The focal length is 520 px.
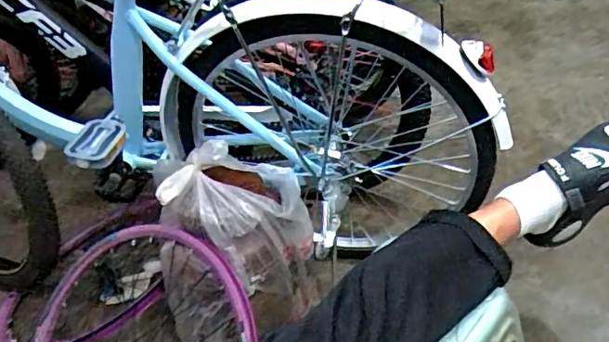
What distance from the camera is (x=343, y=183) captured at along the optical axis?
0.91 metres

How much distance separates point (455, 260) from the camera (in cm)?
71.6

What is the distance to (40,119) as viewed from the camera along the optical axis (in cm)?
104.1

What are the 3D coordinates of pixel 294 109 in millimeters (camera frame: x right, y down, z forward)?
(-17, -115, 965)

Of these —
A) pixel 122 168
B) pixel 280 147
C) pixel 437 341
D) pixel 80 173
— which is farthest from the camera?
pixel 80 173

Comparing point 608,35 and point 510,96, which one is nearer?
point 510,96

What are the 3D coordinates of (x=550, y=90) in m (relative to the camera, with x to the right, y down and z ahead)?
(0.756, -0.248, 1.542)

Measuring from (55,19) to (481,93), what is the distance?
0.90 metres

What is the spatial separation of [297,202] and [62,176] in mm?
931

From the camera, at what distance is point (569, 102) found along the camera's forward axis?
150.5cm

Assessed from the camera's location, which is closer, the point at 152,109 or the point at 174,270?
the point at 174,270

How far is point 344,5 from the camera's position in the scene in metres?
0.68

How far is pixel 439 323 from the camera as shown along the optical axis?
2.276 ft

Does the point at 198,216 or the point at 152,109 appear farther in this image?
the point at 152,109

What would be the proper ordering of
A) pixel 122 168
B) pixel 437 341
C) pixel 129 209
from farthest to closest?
pixel 129 209, pixel 122 168, pixel 437 341

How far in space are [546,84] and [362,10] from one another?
1.10 metres

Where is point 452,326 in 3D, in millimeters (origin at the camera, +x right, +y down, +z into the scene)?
(197, 206, 699)

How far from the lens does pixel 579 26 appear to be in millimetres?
1940

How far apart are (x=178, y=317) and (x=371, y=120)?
46.1 cm

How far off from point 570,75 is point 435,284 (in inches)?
48.68

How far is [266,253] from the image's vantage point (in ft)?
2.70

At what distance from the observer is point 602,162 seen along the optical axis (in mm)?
760

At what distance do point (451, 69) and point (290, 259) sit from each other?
40.3 centimetres
